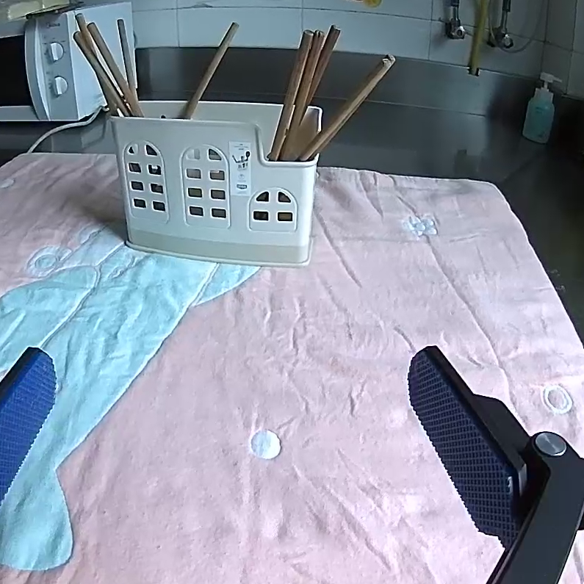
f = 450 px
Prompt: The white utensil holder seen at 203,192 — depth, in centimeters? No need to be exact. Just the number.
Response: 42

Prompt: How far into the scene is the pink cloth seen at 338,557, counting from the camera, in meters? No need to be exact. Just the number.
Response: 0.20

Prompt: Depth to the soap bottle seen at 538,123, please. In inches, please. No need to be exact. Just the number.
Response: 34

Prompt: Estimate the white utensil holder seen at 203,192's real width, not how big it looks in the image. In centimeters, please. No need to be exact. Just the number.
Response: 19

